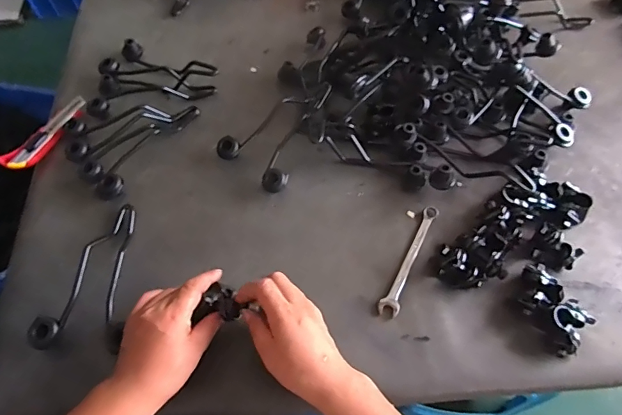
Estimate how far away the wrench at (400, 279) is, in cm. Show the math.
Opposite edges: (436, 208), (383, 316)
Real size across the view: about 15.6 cm
Apparent size = sqrt((436 - 383)^2 + (316 - 208)^2) = 120 px
Focal length: about 430 px
Distance from the camera = focal length * real size / apparent size = 430 * 15.6 / 120 = 55.9 cm
